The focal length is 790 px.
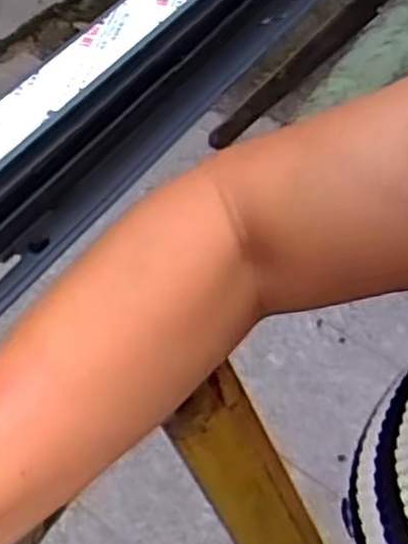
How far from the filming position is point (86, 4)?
2.315 metres

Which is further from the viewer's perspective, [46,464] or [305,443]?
[305,443]

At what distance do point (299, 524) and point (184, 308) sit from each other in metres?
0.271

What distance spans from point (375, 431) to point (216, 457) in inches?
6.15

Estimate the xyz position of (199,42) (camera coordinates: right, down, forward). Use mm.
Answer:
(-3, -151, 504)

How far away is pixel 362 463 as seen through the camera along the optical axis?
14.24 inches

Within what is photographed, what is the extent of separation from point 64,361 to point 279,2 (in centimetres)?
36.3

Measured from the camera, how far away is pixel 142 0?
476 mm

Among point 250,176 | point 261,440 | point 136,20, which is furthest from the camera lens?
point 261,440

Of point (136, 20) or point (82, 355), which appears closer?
point (82, 355)

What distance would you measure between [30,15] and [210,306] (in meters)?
2.067

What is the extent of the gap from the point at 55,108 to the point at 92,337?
15.3 cm

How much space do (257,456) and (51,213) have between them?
20.0 cm

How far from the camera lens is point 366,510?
0.354 metres

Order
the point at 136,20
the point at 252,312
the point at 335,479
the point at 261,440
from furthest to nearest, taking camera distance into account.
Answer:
the point at 335,479, the point at 261,440, the point at 136,20, the point at 252,312

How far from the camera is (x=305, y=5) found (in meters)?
0.596

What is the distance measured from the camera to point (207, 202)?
349mm

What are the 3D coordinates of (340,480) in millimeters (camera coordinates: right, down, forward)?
(259, 392, 1600)

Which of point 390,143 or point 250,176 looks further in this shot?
point 250,176

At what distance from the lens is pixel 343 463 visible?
5.236 ft

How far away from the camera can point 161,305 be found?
1.132ft

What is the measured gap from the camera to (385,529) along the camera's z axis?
0.341 m

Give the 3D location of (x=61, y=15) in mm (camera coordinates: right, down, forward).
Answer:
(-422, -756, 2227)
